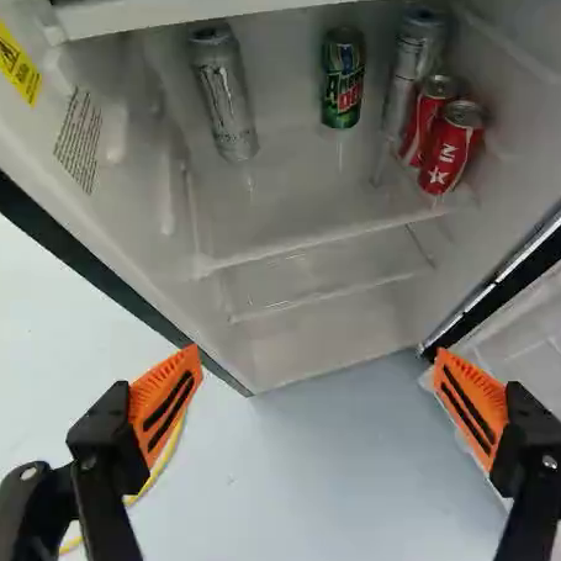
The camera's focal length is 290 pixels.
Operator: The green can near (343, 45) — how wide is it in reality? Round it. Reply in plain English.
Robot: The green can near (343, 45) has a width of 6 centimetres.
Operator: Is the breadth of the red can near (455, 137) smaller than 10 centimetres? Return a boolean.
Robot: True
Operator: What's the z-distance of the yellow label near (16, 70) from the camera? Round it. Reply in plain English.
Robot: From the lens, the yellow label near (16, 70) is about 13 centimetres away.
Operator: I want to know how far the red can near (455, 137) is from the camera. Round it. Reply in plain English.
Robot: The camera's distance to the red can near (455, 137) comes out to 34 centimetres.
